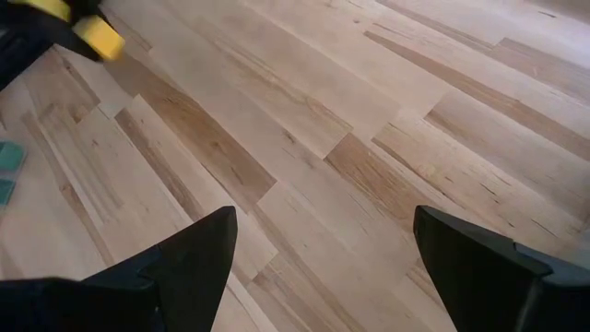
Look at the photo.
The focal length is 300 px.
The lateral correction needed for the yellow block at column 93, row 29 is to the left.
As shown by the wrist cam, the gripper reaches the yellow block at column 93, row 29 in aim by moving up.
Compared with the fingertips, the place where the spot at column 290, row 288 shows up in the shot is lower.
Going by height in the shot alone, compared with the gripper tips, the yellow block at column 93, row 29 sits higher.
